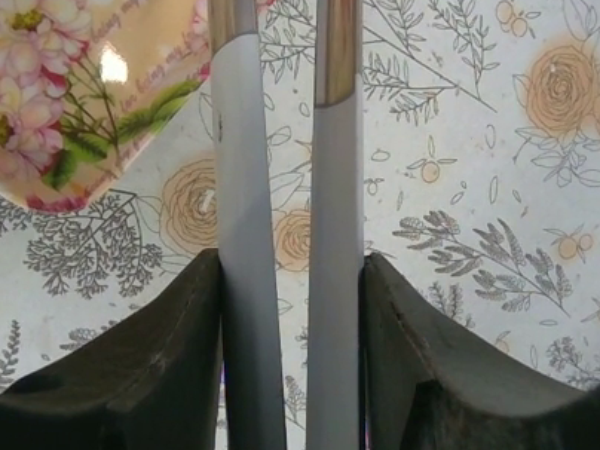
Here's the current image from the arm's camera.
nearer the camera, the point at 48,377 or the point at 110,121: the point at 48,377
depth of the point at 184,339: 9.4 cm
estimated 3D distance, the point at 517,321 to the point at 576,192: 6.9 cm
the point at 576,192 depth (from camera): 31.0 cm
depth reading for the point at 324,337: 12.7 cm
